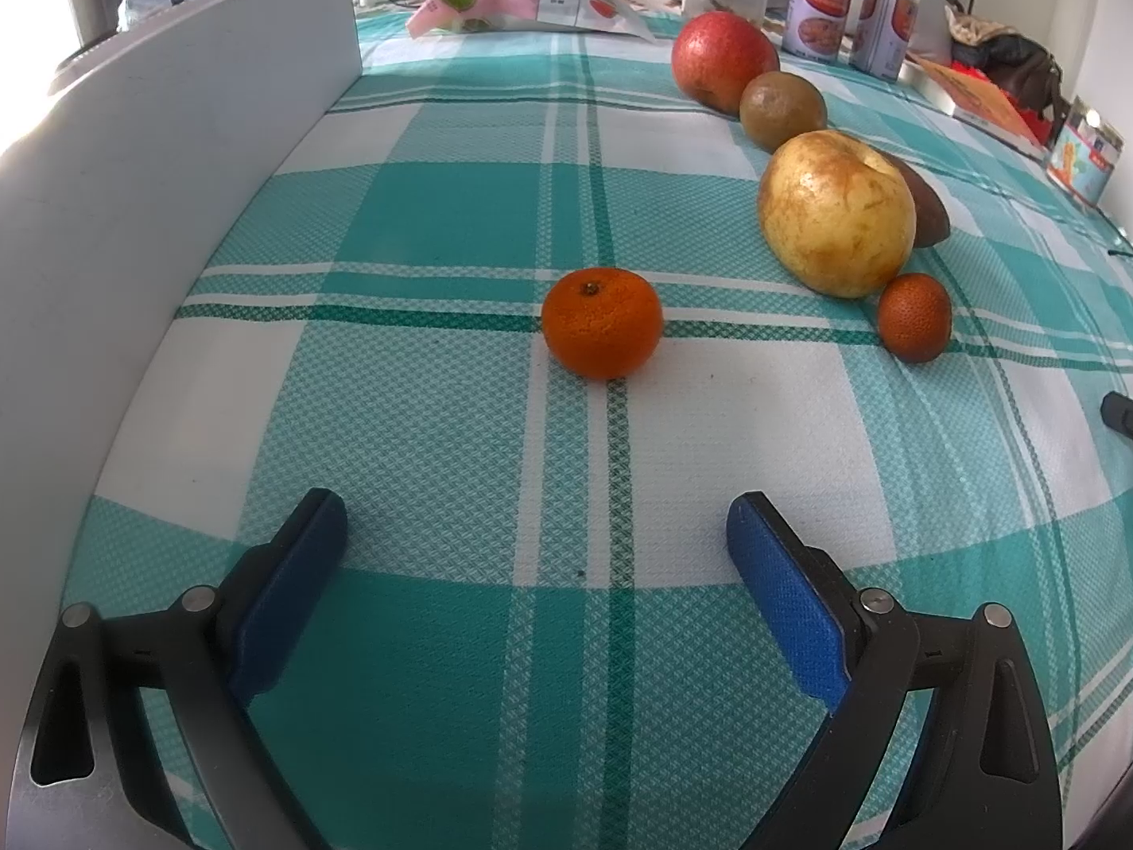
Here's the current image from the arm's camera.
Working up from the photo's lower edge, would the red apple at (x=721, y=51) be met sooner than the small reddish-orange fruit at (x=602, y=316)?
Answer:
no
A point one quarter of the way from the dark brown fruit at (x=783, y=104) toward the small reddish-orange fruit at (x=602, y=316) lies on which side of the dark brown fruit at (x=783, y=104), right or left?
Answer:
left
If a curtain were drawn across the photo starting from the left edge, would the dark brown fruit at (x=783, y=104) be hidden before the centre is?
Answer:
no
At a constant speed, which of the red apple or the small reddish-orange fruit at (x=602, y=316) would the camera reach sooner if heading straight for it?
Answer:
the small reddish-orange fruit
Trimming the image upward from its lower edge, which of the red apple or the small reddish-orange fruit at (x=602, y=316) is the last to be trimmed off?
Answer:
the red apple
